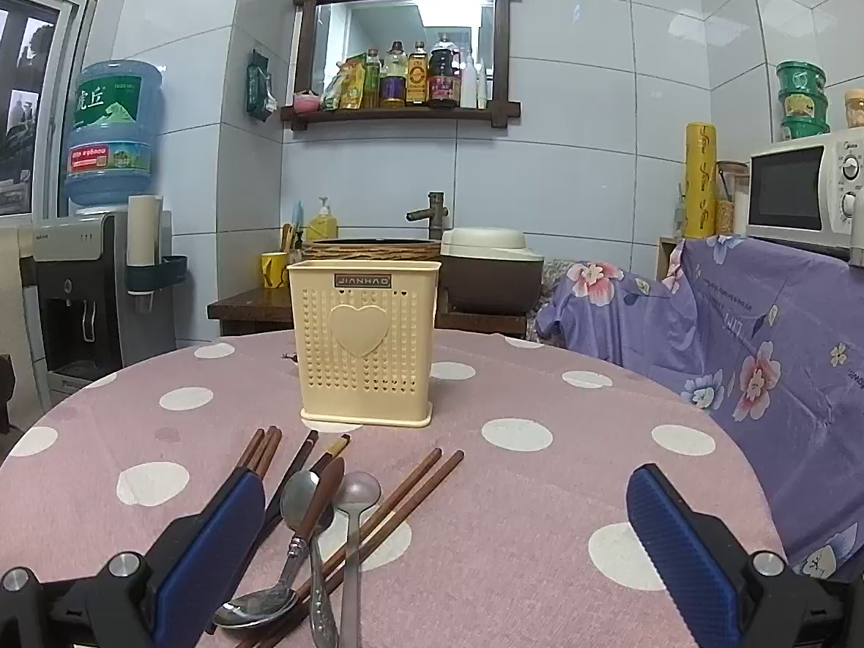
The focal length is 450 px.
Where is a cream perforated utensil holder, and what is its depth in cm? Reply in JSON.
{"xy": [362, 315], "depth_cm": 40.7}
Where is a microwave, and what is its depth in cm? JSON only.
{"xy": [801, 180], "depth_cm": 70.8}
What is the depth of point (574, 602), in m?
0.215
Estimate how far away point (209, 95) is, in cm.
95.9
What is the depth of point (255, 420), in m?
0.429
